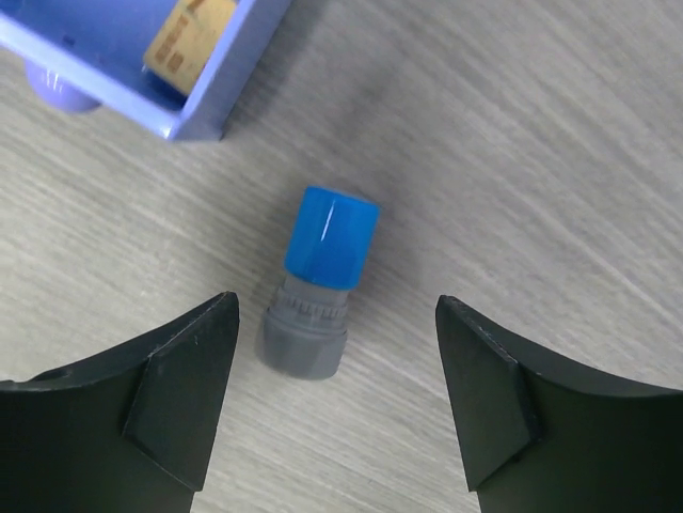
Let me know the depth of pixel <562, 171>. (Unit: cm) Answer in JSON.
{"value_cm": 17}
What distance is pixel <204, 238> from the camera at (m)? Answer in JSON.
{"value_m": 0.16}
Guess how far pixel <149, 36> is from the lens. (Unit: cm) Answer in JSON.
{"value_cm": 14}
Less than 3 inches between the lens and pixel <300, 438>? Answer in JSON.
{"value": false}
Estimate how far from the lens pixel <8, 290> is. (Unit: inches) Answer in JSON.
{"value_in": 6}
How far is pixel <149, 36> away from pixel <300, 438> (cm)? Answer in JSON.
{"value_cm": 17}
